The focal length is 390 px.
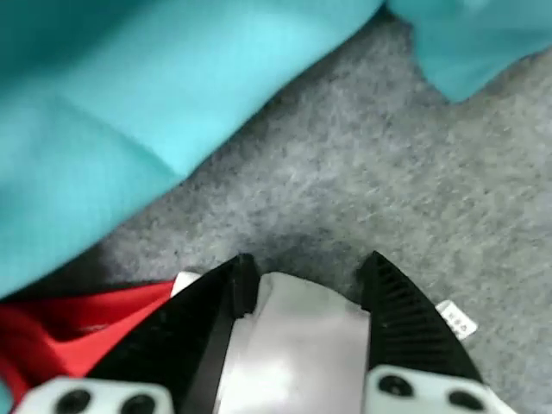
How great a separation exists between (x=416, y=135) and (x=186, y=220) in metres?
0.06

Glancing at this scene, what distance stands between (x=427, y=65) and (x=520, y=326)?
8.8cm

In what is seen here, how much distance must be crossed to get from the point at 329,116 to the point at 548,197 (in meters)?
0.07

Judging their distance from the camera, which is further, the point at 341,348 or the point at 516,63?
the point at 341,348

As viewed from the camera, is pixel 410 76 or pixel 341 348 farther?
pixel 341 348

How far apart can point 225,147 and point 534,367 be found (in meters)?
0.12

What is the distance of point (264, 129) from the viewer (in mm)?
95

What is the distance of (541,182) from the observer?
0.346ft

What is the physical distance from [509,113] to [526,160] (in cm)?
1.4

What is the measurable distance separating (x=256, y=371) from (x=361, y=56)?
9.1 centimetres

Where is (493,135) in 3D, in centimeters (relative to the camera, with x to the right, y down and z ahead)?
(5.8, -1.7, 10.0)

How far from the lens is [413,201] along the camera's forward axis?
0.10 m

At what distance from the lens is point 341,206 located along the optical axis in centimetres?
10.4

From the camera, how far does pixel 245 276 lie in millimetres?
103

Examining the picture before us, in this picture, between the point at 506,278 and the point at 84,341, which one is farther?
the point at 506,278

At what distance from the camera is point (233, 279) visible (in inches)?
4.03

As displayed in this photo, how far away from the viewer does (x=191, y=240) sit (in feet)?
0.34

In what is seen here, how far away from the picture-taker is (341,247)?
10.8 centimetres

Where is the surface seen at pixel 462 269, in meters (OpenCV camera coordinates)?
(0.057, 0.020, 0.114)

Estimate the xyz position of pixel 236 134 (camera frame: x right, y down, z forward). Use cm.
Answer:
(-0.7, -1.6, 9.5)

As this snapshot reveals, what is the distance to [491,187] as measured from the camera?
0.345ft
